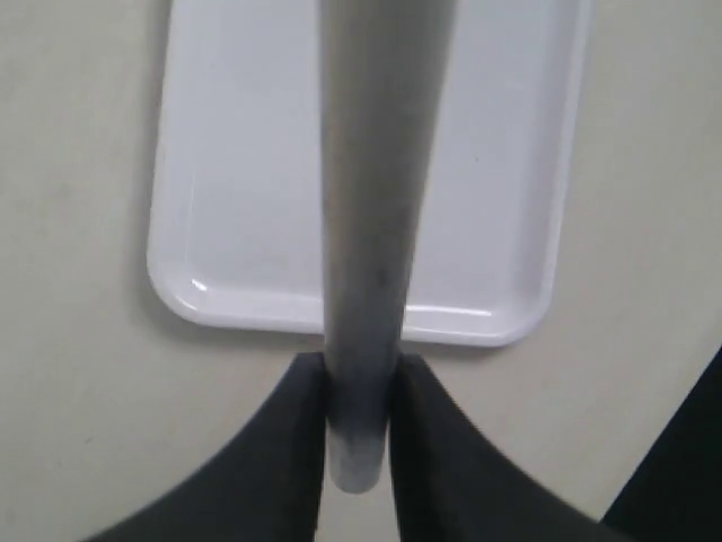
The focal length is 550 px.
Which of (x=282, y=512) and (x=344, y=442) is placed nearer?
(x=282, y=512)

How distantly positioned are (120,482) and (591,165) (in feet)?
0.920

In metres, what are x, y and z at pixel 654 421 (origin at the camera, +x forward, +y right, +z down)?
(0.306, 0.161, 0.096)

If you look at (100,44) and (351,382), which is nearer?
(351,382)

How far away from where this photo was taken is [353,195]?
0.235ft

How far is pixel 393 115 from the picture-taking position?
6.2 cm

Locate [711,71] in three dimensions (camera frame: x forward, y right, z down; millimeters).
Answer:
(297, 187, -92)

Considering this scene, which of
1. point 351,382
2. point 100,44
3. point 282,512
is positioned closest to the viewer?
point 282,512

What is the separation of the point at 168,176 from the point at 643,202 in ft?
0.791

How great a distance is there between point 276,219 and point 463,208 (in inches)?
3.65

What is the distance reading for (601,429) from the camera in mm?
301

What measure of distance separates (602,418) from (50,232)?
291 mm

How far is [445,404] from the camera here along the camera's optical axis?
94mm

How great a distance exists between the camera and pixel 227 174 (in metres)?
0.260

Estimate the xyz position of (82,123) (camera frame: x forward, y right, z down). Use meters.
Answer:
(0.252, -0.124, -0.055)

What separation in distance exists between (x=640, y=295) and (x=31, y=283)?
0.990 ft

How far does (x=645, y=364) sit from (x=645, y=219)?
0.078m

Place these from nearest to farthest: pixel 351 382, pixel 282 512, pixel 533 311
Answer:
pixel 282 512 < pixel 351 382 < pixel 533 311

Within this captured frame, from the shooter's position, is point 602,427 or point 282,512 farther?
point 602,427

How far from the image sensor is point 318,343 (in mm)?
274

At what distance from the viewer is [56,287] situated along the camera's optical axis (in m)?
0.254

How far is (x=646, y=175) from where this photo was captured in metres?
0.295

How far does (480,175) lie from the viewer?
27.9cm
